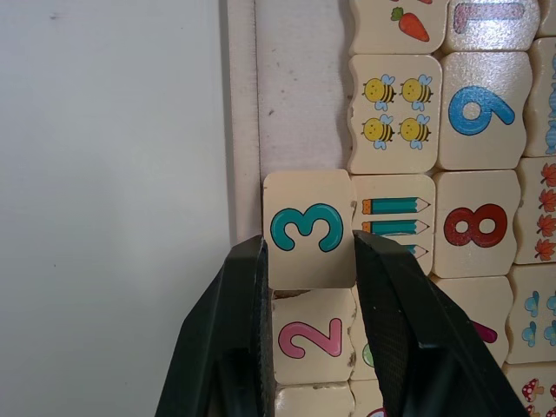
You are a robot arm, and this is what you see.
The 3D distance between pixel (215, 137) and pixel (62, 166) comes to 5.0 centimetres.
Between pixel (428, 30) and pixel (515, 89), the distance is 3.3 centimetres.
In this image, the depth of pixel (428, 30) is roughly 10.1 centimetres.
